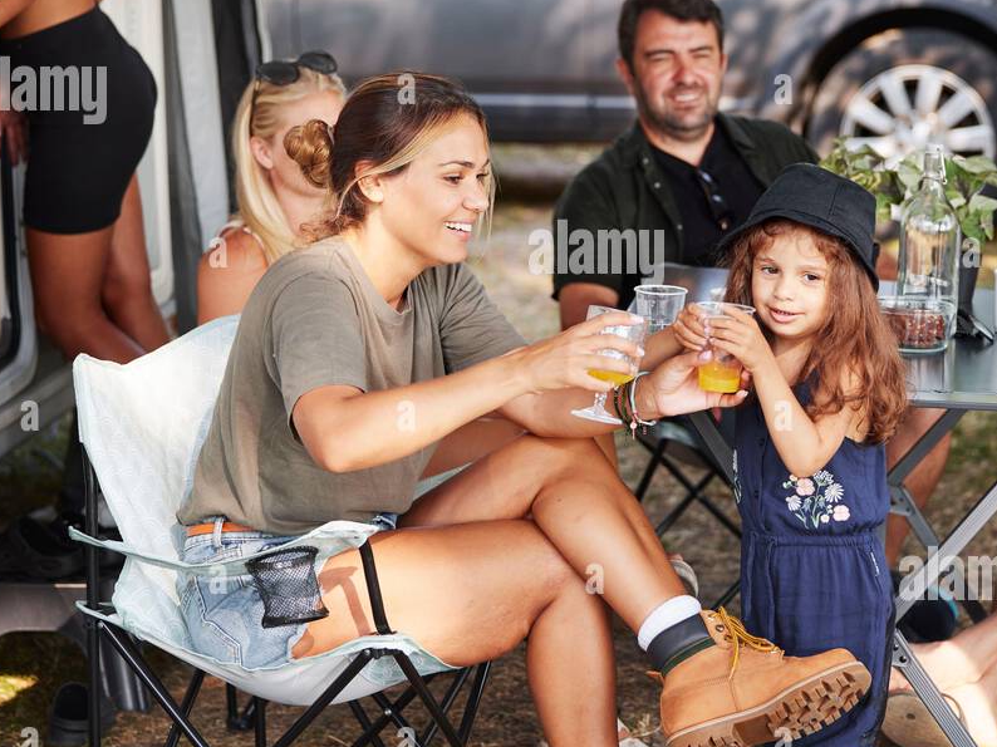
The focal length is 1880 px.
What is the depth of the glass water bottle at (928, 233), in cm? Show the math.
Edges: (944, 149), (940, 345)
Real size ≈ 35.1 cm
Apparent size = √((944 - 940)² + (345 - 149)²) = 196 px
Depth = focal length × real size / apparent size = 1880 × 35.1 / 196 = 336.7 cm
